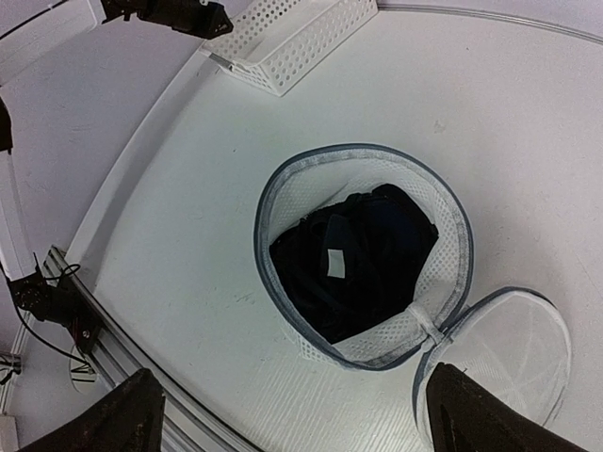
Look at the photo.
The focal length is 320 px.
Give the straight-line distance between the dark garment located at <383, 235> and the tool tip. (in millimetres) Answer: 194
Give the straight-line distance between the lid located at <510, 341> and the tool tip. (in millimetres) Answer: 197
